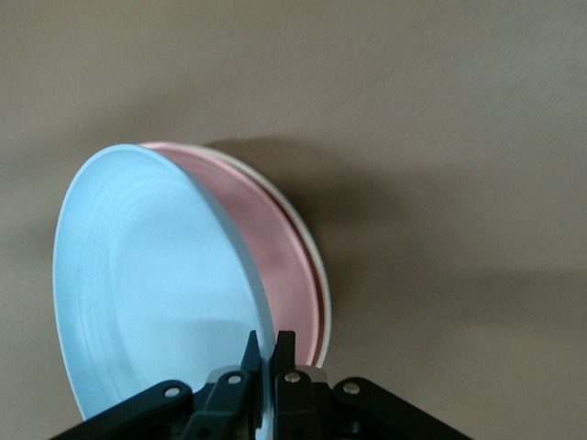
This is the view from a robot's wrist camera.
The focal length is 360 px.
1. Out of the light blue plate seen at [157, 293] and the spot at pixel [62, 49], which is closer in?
The light blue plate seen at [157, 293].
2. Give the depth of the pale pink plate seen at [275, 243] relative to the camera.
21.0 centimetres.
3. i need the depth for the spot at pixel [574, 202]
16.5 centimetres.
